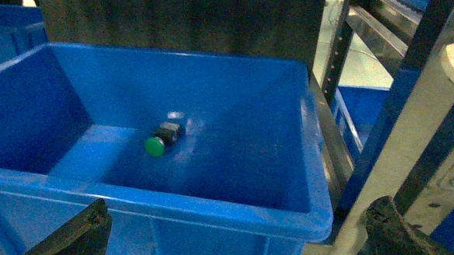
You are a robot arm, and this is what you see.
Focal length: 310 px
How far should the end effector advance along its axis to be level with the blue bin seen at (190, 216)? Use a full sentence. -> The gripper's remaining advance to be level with the blue bin seen at (190, 216) is 101 millimetres.
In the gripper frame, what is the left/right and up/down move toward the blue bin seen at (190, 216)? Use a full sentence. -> To center the blue bin seen at (190, 216) on the tool axis, the gripper moves 25 millimetres left and 103 millimetres down.
